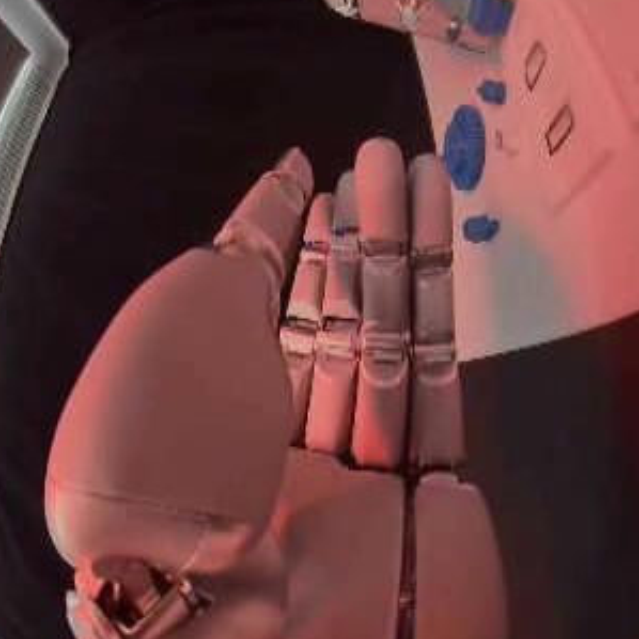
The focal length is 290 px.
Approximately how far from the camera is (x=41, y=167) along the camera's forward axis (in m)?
0.713

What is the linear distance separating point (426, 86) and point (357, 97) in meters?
0.428

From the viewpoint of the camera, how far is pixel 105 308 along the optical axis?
598mm

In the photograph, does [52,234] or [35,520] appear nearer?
[35,520]

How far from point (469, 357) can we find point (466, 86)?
0.636 feet

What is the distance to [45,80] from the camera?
78.0 centimetres

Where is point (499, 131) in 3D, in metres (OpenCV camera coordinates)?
(0.140, -0.104, 0.179)

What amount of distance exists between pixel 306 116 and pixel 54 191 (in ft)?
2.971

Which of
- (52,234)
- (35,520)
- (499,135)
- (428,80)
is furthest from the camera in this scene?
(52,234)

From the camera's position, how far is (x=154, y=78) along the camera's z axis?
0.749 meters

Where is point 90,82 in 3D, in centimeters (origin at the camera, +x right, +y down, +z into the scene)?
(-94.4, -81.6, 79.1)

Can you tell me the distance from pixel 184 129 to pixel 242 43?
0.332m

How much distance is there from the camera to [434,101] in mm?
302

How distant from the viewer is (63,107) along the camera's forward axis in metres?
0.779

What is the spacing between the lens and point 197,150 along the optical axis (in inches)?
26.62

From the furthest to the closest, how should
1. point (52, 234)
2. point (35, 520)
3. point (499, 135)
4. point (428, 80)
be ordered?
point (52, 234) > point (35, 520) > point (428, 80) > point (499, 135)

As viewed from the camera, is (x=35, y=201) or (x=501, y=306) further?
(x=35, y=201)

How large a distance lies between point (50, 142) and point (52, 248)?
49.8 cm

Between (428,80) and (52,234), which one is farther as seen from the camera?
(52,234)

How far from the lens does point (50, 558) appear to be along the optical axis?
0.467 metres

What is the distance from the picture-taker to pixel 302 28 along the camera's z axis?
0.757m

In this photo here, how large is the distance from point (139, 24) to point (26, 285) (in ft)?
3.427

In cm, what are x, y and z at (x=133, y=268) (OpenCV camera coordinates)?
(-46.2, -9.7, 61.7)
